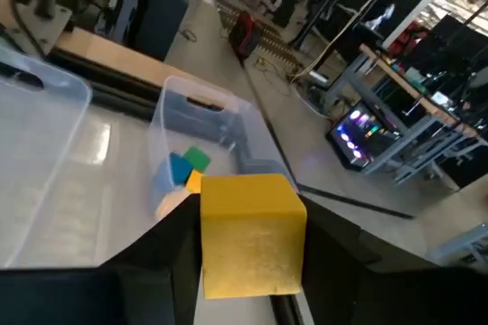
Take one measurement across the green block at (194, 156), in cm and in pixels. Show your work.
Real size ≈ 3.0 cm
Opposite edges: (187, 150), (206, 166)
Apparent size = √((206 − 187)² + (166 − 150)²) = 25 px
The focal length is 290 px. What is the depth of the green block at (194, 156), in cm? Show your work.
Distance from the camera = focal length × real size / apparent size = 290 × 3.0 / 25 = 34.8 cm
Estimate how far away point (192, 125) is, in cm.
41.3
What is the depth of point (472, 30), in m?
2.909
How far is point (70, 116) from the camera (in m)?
0.345
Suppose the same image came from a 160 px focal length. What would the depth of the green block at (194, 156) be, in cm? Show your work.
Distance from the camera = focal length × real size / apparent size = 160 × 3.0 / 25 = 19.2 cm
